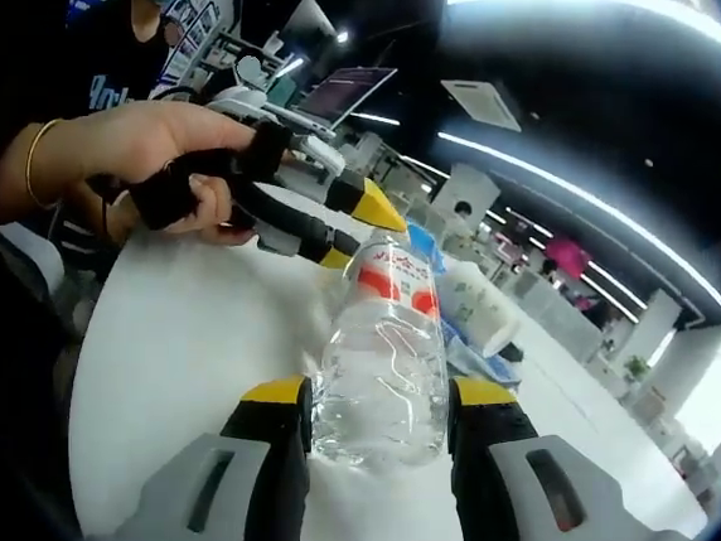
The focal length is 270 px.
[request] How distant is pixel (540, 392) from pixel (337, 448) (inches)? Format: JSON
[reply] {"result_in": 14.3}
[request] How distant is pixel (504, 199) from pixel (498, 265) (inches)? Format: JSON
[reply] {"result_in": 56.3}
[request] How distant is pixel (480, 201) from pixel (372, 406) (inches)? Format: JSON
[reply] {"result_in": 193.9}
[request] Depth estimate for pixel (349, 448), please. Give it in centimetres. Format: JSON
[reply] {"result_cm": 8.6}
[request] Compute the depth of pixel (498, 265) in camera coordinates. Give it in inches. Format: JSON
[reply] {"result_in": 150.6}
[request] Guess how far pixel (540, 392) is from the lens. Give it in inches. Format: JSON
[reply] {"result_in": 11.8}
